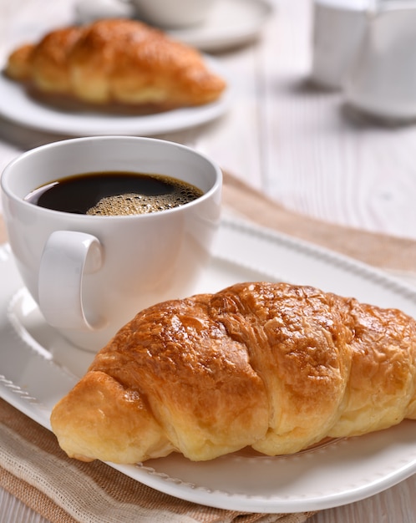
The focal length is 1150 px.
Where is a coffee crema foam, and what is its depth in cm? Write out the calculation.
Pixel: (143, 202)
Opposite edges: (87, 210), (201, 194)
Apparent size = sqrt((201 - 87)^2 + (210 - 194)^2) = 115 px
Physical size: about 4.6 cm
Distance from the camera = focal length * physical size / apparent size = 1150 * 4.6 / 115 = 46.0 cm
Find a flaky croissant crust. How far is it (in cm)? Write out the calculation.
Pixel: (115, 66)
Opposite edges: (10, 56), (224, 81)
Apparent size = sqrt((224 - 10)^2 + (81 - 56)^2) = 215 px
Physical size: about 14.2 cm
Distance from the camera = focal length * physical size / apparent size = 1150 * 14.2 / 215 = 76.0 cm
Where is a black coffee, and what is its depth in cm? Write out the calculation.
Pixel: (114, 194)
Opposite edges: (27, 195), (200, 192)
Apparent size = sqrt((200 - 27)^2 + (195 - 192)^2) = 173 px
Physical size: about 7.0 cm
Distance from the camera = focal length * physical size / apparent size = 1150 * 7.0 / 173 = 46.5 cm
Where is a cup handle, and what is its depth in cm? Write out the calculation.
Pixel: (67, 278)
Opposite edges: (62, 327), (72, 231)
Apparent size = sqrt((72 - 62)^2 + (327 - 231)^2) = 97 px
Physical size: about 3.6 cm
Distance from the camera = focal length * physical size / apparent size = 1150 * 3.6 / 97 = 42.7 cm
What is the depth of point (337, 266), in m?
0.511
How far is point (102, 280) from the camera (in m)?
0.439
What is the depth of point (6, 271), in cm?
50.5
